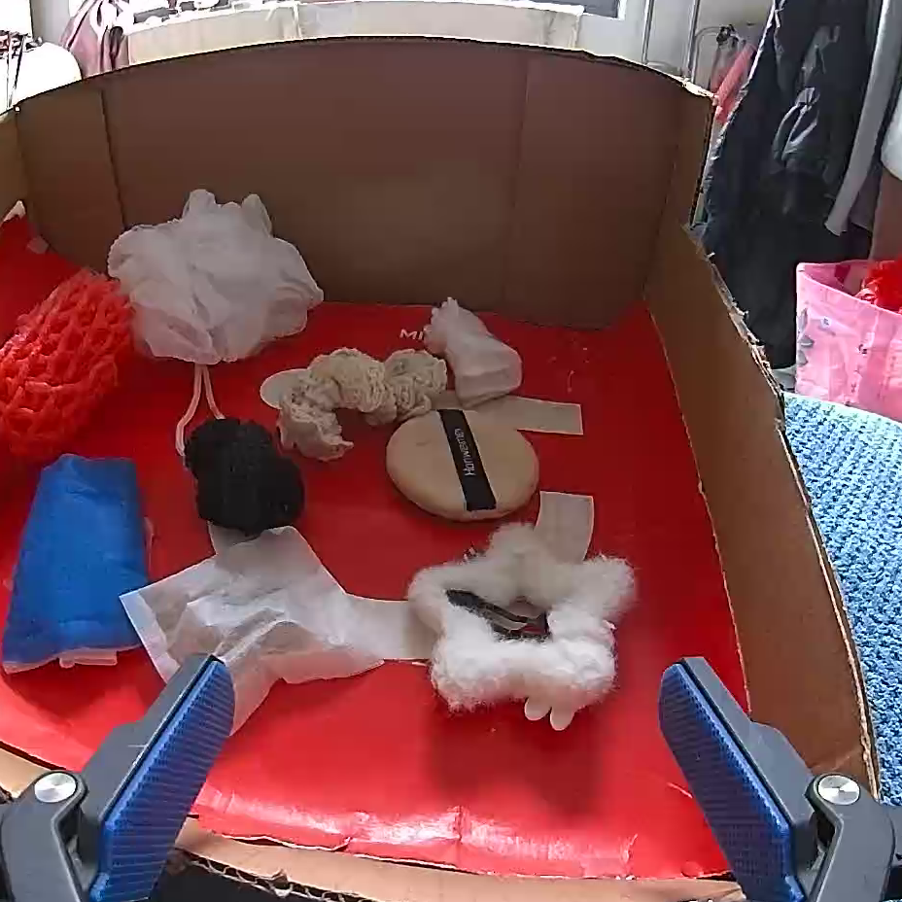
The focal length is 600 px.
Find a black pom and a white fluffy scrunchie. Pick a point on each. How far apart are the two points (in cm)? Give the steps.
Black pom: at (250, 488), depth ~ 17.6 cm
White fluffy scrunchie: at (563, 672), depth ~ 14.4 cm
Gap across the image ~ 10.0 cm
Depth gap = 17.6 - 14.4 = 3.2 cm
Straight-line distance = sqrt(gap across the image**2 + depth gap**2) = sqrt(10.0**2 + 3.2**2) = 10.5 cm
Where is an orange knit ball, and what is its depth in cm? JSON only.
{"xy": [66, 352], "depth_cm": 19.1}
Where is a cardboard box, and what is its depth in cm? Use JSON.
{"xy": [514, 181], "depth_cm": 24.1}
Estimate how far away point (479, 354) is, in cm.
24.1
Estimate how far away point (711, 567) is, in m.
0.163
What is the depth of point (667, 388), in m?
0.224
